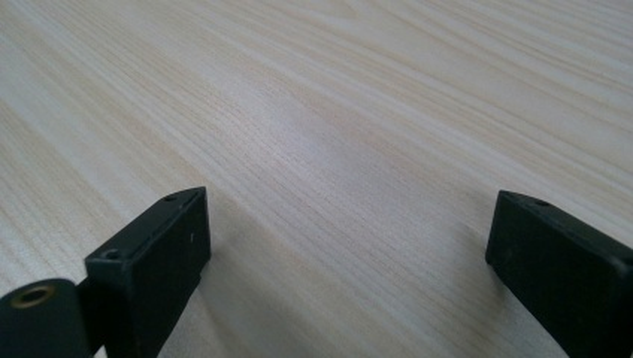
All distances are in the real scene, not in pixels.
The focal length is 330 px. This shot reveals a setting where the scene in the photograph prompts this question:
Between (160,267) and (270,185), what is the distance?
5.4cm

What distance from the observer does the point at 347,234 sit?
0.340 feet

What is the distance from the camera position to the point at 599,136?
12.1cm

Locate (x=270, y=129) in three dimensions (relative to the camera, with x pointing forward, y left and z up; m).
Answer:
(0.123, 0.017, 0.019)

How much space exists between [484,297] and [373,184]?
0.048m

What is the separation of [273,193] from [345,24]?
92 mm

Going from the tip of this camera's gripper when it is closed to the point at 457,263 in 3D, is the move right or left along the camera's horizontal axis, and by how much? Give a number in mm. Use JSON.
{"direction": "right", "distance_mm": 35}

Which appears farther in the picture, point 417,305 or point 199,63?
point 199,63

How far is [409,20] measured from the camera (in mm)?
153

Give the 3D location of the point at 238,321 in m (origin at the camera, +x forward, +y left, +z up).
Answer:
(0.092, 0.022, -0.040)

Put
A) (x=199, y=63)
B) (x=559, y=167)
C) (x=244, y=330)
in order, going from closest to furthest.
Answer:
(x=244, y=330), (x=559, y=167), (x=199, y=63)

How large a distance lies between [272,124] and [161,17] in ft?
0.281

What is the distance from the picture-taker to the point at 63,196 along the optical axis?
0.109 meters

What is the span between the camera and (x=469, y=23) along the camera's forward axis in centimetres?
15.2

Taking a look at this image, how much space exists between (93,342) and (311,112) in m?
0.097

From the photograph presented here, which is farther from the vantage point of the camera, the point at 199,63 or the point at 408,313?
the point at 199,63

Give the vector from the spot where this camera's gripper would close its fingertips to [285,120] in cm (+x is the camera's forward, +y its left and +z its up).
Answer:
(1.2, 2.0, 2.9)

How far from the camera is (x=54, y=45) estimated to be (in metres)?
0.145

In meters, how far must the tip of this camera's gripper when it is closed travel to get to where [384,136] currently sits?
0.029

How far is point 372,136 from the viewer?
121mm

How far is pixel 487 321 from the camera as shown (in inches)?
3.60

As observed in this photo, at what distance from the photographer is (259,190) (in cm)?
11.1

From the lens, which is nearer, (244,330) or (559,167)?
(244,330)

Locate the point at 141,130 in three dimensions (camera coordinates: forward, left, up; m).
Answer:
(0.122, 0.066, 0.018)

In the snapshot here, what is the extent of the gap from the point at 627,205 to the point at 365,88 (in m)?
0.099

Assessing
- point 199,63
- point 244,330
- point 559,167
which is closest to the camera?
point 244,330

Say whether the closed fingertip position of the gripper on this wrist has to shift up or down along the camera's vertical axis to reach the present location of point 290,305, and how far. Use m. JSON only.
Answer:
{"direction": "down", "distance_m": 0.030}
